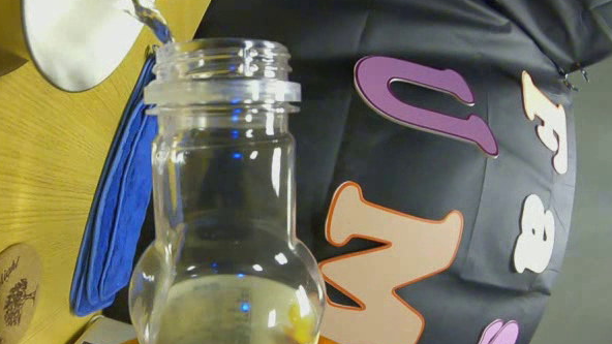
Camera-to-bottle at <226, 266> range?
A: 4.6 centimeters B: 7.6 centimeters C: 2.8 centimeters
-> B
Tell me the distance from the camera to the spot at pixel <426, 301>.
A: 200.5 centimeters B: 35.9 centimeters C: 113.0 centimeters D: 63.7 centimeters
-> D
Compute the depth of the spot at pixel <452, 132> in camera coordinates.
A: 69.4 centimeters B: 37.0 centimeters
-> A
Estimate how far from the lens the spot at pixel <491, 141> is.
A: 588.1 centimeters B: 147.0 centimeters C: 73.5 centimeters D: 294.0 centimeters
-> C
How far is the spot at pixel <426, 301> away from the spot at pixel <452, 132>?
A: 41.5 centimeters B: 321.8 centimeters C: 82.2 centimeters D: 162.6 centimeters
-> A
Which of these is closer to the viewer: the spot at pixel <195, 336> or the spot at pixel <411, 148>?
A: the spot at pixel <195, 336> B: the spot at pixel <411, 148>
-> A
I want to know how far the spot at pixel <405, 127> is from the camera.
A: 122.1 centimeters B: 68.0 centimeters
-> B
